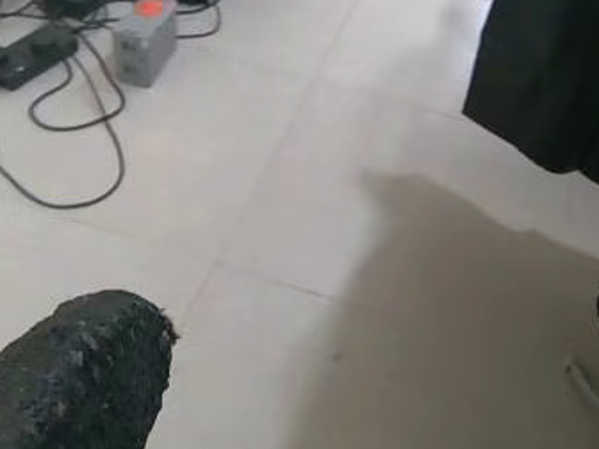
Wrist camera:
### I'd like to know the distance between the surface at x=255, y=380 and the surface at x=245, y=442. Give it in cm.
9.3 cm

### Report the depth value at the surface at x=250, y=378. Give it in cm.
97.5 cm

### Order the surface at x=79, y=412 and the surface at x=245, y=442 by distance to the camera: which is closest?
the surface at x=79, y=412

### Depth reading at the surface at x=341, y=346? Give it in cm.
102.9 cm

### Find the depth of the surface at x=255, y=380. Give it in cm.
97.4 cm

